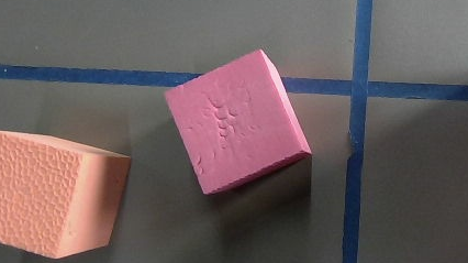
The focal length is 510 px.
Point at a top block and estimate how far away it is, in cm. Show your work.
Pixel: (234, 117)
Edge pixels: (214, 69), (259, 177)
Span in pixels = √((259 − 214)² + (177 − 69)²) = 117 px
True span ≈ 6.4 cm
Distance from the camera = focal length × true span ÷ span in pixels = 510 × 6.4 ÷ 117 = 27.9 cm
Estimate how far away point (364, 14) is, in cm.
33.3
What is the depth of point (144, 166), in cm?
34.1
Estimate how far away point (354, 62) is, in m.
0.332
